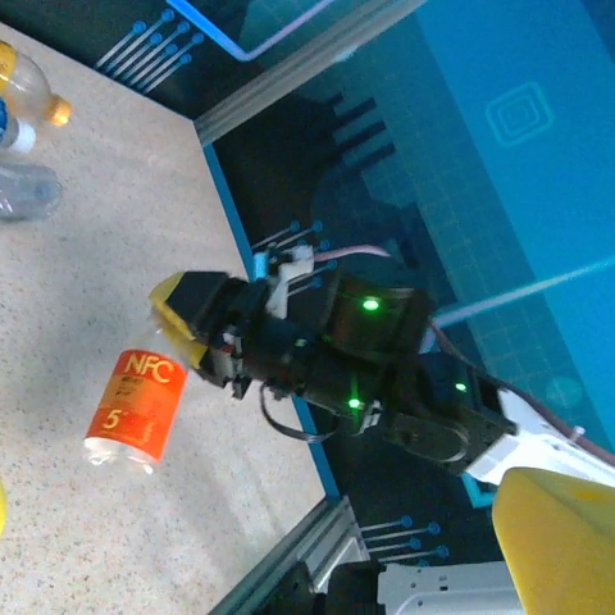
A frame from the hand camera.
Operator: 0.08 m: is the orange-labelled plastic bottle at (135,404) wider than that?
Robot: No.
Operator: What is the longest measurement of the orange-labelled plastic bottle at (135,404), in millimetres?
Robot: 104 mm.
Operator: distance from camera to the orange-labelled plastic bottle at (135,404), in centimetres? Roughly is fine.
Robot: 37 cm.
